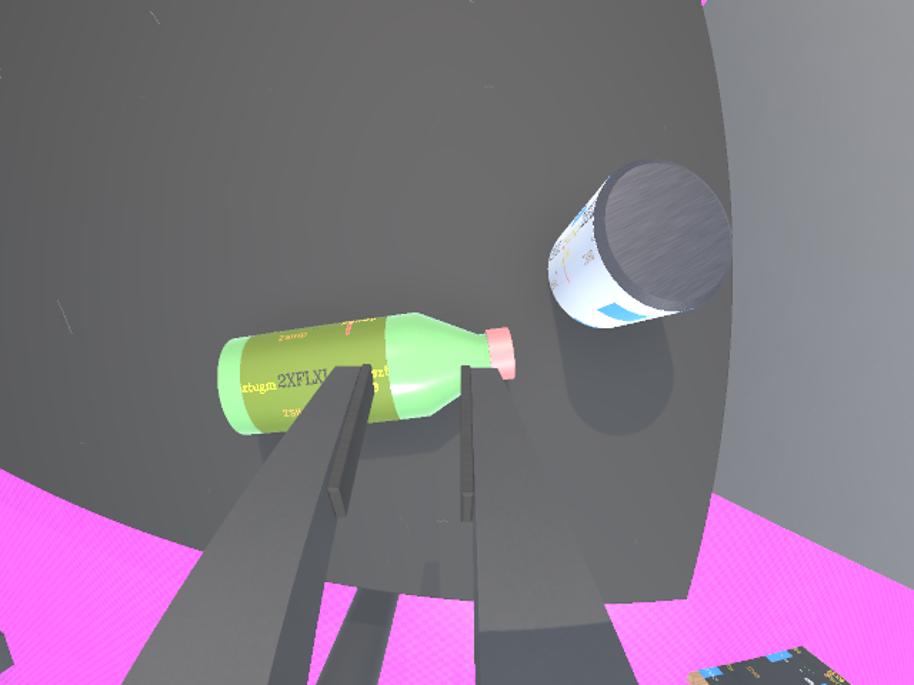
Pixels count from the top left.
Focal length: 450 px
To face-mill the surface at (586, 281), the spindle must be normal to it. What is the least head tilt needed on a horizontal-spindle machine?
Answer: ~0°
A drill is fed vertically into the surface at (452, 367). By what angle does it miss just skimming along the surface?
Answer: ~61°
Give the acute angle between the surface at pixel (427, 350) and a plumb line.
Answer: ~59°
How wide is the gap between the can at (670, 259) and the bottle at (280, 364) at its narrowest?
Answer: ~4.1 cm
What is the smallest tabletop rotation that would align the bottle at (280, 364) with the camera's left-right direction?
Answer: ~7°
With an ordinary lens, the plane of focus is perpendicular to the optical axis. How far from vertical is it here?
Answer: ~87°
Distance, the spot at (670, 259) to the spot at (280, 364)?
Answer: ~20.2 cm
